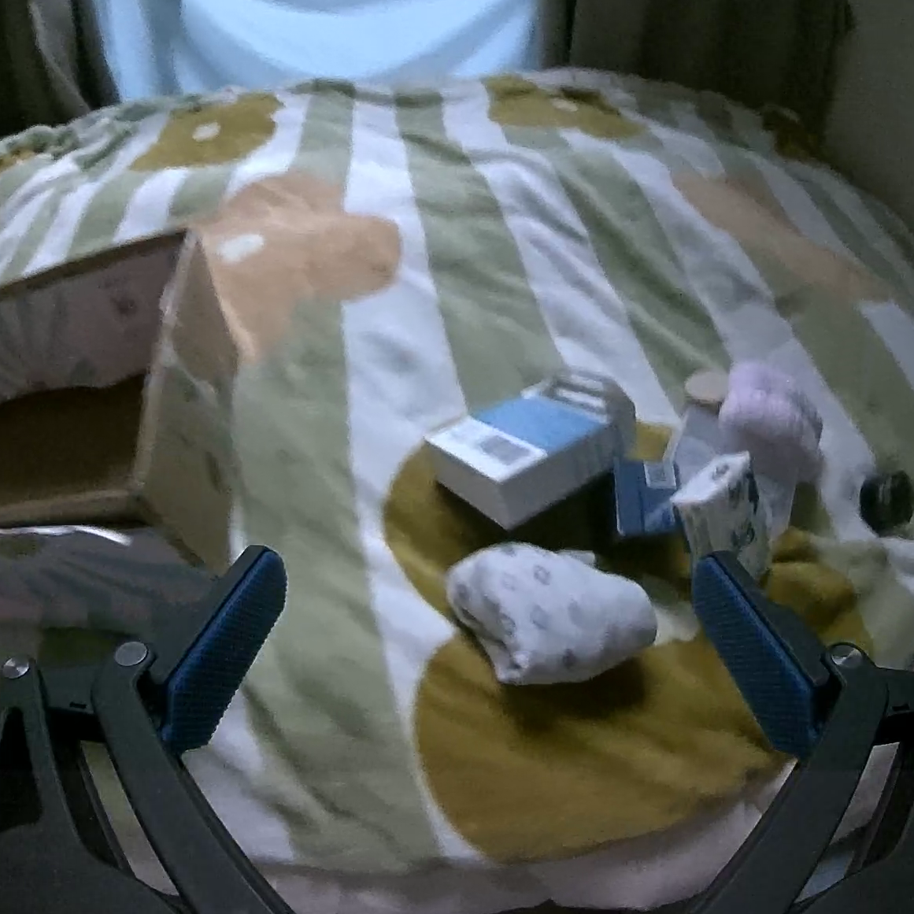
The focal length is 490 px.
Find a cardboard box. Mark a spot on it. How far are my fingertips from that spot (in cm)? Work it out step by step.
Where the fingertips would meet: at (489, 546), depth ≈ 13.1 cm
Cardboard box: at (519, 457), depth ≈ 20.6 cm
Forward = object depth − fingertip depth = 20.6 − 13.1 = 7.5 cm
Right of the fingertips ≈ 1.3 cm
Down from the fingertips ≈ -1.9 cm
Straight-line distance = √(forward² + right² + down²) = √(7.5² + 1.3² + (-1.9)²) = 7.8 cm
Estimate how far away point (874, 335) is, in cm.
29.6
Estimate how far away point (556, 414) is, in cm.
23.2
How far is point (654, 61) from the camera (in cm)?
79.0
